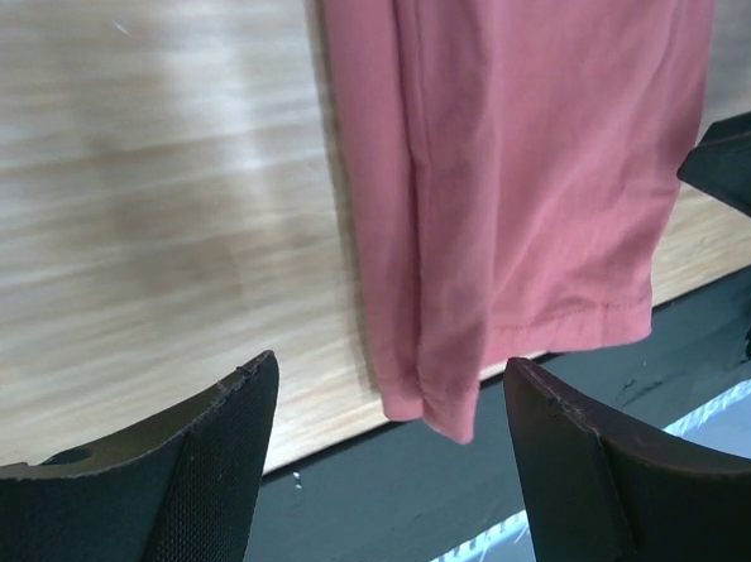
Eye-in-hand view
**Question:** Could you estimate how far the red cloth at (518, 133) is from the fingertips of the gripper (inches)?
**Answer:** 3.9 inches

